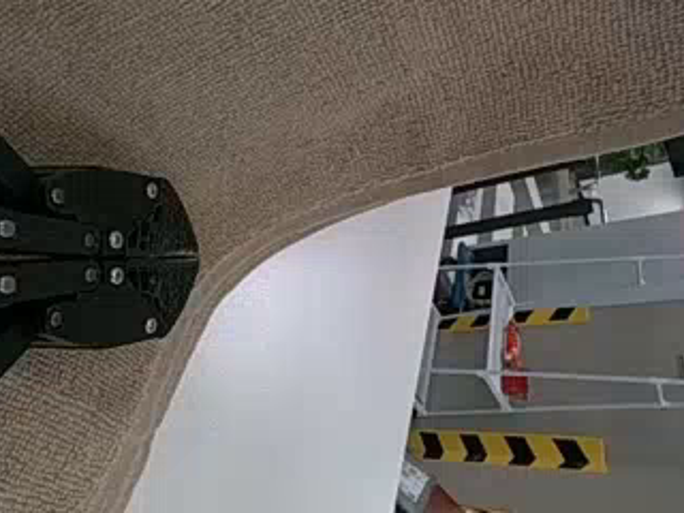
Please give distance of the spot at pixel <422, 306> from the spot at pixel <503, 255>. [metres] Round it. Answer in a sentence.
It's about 2.2 metres.
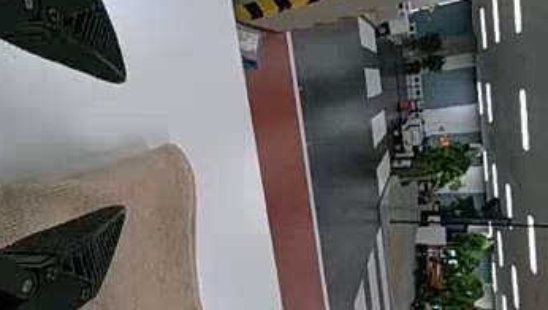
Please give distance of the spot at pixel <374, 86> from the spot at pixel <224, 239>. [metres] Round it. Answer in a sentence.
It's about 7.3 metres.
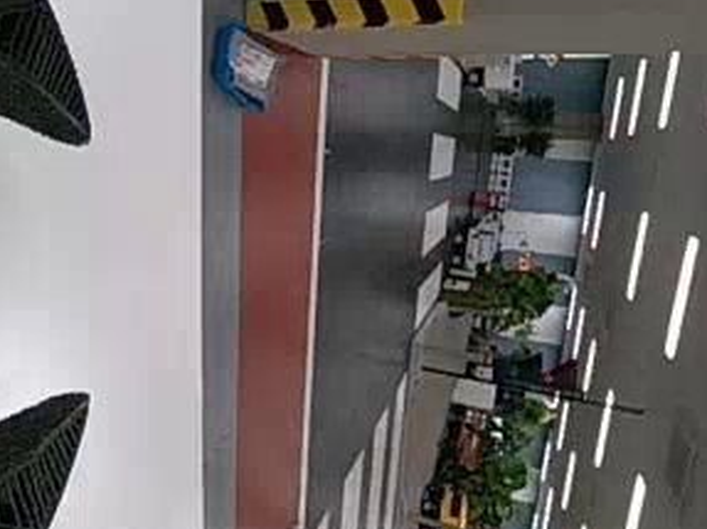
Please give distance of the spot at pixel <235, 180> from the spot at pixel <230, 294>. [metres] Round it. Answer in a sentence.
It's about 0.5 metres.
